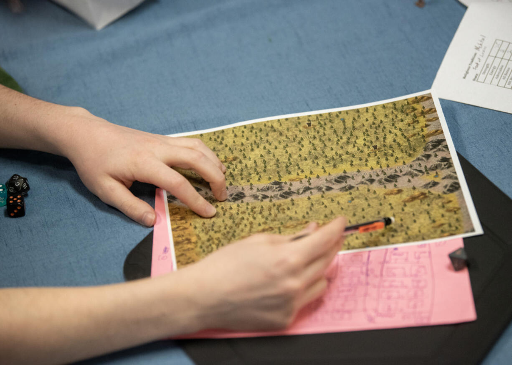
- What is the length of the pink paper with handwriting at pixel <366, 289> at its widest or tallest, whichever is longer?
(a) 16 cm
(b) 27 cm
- (b)
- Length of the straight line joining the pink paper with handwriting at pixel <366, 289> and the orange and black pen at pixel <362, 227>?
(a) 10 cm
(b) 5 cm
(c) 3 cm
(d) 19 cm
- (b)
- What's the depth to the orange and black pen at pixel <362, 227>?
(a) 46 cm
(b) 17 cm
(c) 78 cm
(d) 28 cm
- (a)
